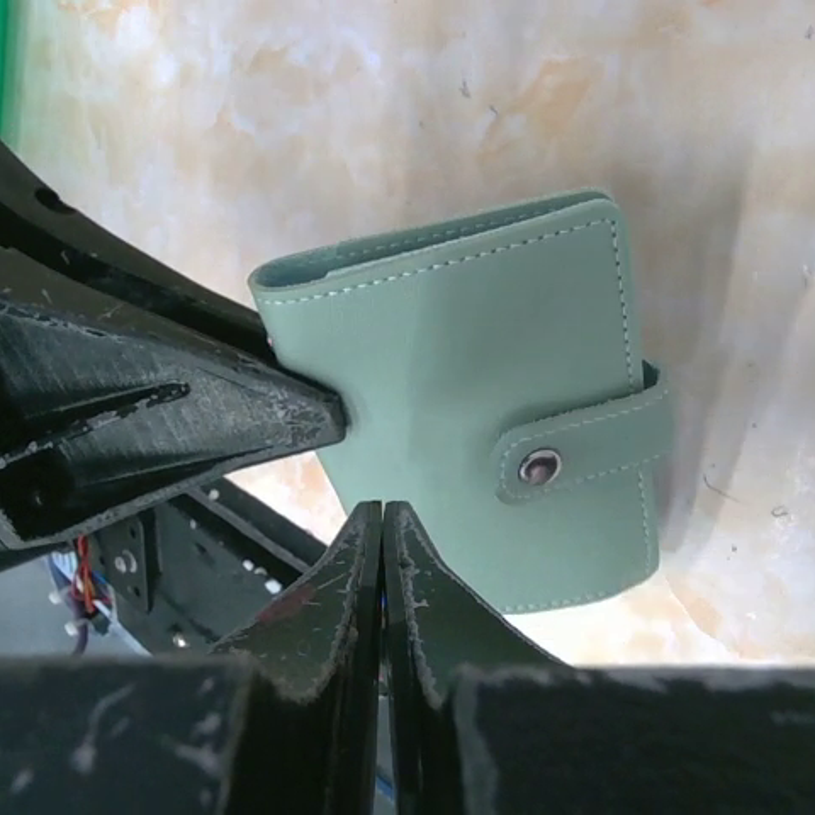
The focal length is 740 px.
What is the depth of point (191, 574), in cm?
38.7
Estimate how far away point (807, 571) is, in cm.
17.6
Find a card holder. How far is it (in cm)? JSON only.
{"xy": [466, 365], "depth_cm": 15.1}
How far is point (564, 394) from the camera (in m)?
0.15
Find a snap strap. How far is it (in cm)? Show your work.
Location: (584, 450)
Edge pixels: (497, 475), (671, 416)
Apparent span = √((671 − 497)² + (475 − 416)²) = 184 px
Actual span ≈ 4.0 cm
Depth = focal length × actual span / apparent span = 740 × 4.0 / 184 = 16.1 cm
